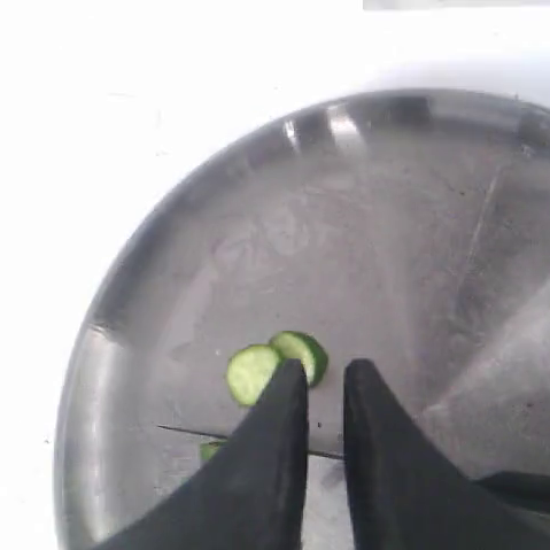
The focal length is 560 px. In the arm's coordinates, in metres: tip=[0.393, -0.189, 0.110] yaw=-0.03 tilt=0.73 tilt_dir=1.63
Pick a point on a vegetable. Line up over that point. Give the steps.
Vegetable: at (297, 345)
Where the gripper would land: (343, 431)
Offset right in the image ≈ -0.016 m
Offset up in the image ≈ 0.031 m
Image right, in the arm's axes = (cos(yaw), sin(yaw)) = (cos(-0.03), sin(-0.03)) = (1.000, -0.030)
Image up, in the arm's axes = (-sin(yaw), cos(yaw)) = (0.030, 1.000)
Move = offset right * image right + offset up * image up = -0.016 * (1.000, -0.030) + 0.031 * (0.030, 1.000) = (-0.015, 0.031) m
New position = tip + move = (0.393, -0.189) + (-0.015, 0.031) = (0.378, -0.158) m
Length of the move = sqrt((-0.015)^2 + 0.031^2) = 0.034 m
Lined up already (within 0.02 m)? 0.034 >= 0.02, so no
